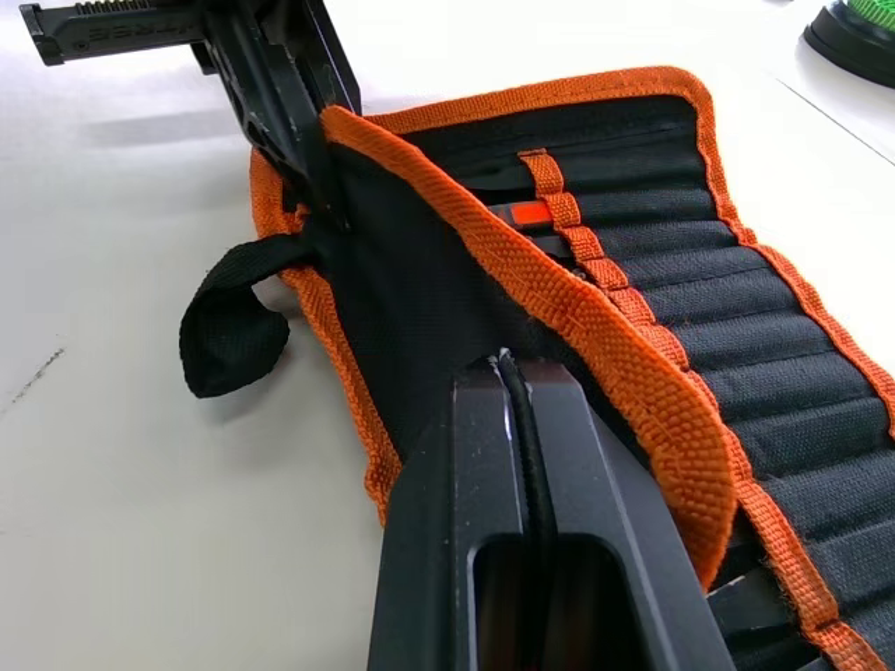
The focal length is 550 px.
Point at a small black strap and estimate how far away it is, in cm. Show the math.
Location: (231, 336)
Opposite edges: (194, 299), (287, 327)
Size in the image = sqrt((287 - 194)**2 + (327 - 299)**2) = 97 px
Real size ~ 2.2 cm
Distance from the camera = focal length * real size / size in the image = 550 * 2.2 / 97 = 12.5 cm
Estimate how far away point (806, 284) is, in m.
0.171
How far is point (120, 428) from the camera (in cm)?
12.2
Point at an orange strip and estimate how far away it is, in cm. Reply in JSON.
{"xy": [669, 413], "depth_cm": 8.7}
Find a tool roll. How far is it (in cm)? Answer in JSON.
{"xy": [554, 220], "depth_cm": 16.6}
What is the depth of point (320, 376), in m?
0.134
